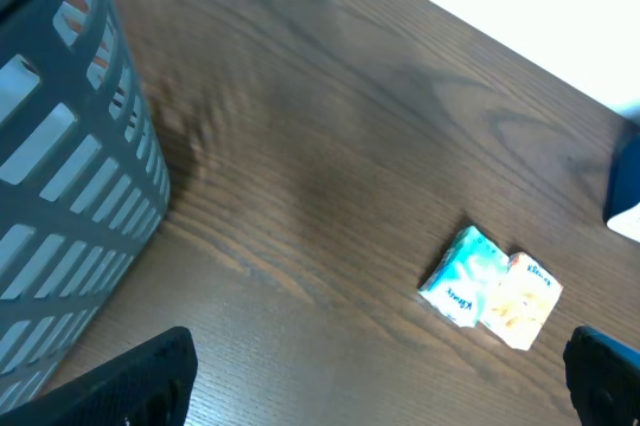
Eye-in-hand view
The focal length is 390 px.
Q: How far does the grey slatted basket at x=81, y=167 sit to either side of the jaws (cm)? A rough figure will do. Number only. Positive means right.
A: -14
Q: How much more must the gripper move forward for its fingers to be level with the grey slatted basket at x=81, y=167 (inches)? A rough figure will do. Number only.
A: 4
